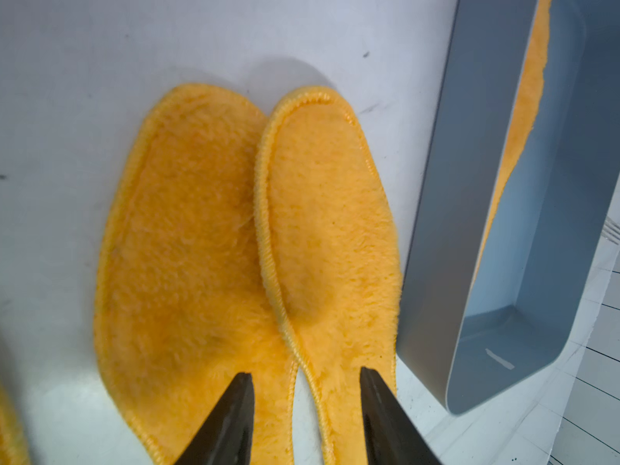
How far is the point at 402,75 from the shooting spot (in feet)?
0.421

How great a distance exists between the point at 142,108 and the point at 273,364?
0.347 ft

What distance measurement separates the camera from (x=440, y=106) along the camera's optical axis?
146mm

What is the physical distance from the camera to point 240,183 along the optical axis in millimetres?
94

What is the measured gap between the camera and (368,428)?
3.24 inches

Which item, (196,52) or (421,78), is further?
(421,78)

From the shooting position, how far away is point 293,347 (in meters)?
0.113

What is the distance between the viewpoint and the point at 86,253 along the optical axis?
3.07 inches

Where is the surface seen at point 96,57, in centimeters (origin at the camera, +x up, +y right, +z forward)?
(4.6, -6.0, 7.0)

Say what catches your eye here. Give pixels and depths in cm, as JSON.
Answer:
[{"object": "topmost orange insole", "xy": [326, 225], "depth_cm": 11.3}]

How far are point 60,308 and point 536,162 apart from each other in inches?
12.42

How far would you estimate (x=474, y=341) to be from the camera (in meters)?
0.227

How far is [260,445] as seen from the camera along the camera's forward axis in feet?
0.403

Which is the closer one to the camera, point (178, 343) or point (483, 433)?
point (178, 343)

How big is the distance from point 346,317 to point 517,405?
0.374 meters

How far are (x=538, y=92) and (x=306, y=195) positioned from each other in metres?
0.169

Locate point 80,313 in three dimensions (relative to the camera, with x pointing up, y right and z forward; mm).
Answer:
(-25, -74, 81)
